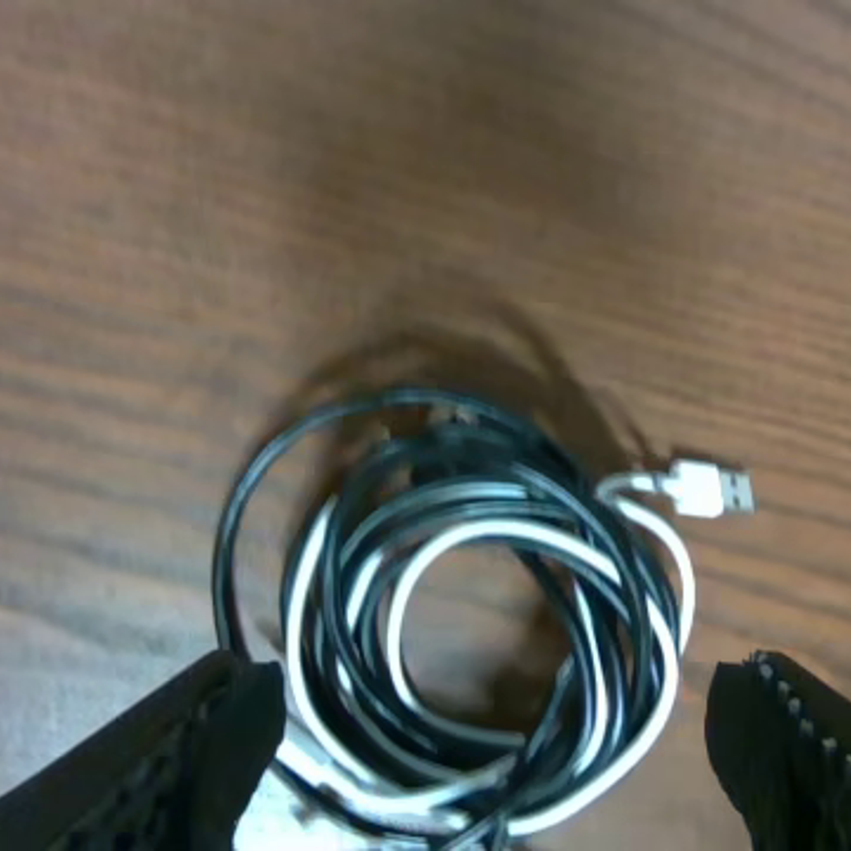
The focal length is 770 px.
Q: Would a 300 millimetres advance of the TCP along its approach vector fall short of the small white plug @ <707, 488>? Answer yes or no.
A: no
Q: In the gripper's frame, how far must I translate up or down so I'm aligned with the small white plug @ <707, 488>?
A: 45 millimetres down
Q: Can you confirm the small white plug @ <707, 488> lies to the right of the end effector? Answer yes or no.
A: yes
